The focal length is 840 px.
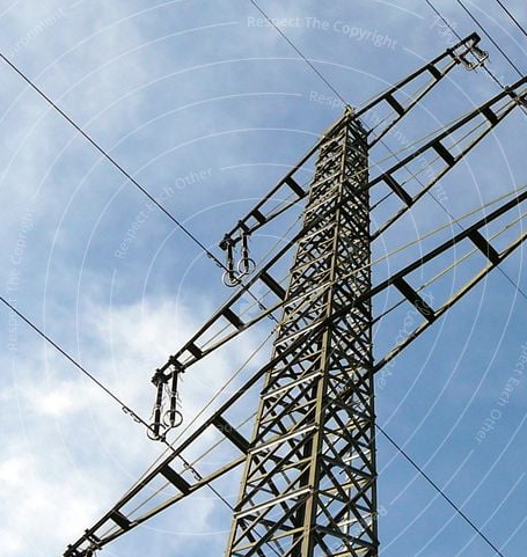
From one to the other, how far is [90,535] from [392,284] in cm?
669

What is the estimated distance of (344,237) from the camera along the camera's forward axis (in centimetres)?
1513

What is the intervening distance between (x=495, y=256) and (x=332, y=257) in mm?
2714

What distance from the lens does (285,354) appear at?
43.7 ft

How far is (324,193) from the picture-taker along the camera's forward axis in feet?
55.3

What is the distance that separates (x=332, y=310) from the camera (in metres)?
13.2

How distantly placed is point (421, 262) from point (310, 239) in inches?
110

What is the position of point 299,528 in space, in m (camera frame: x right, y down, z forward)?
(0.45, 3.11, 10.24)

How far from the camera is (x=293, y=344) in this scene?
43.8 feet

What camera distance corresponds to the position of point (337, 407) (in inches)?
473

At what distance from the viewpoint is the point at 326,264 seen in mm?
14925

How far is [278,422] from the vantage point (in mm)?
12372

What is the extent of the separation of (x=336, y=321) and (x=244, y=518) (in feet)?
11.9

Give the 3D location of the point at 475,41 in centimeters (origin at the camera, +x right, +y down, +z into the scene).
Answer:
(511, -571, 2081)

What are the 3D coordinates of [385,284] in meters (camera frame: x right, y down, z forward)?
(1.97, 0.10, 13.64)

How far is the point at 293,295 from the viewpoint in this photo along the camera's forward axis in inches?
575
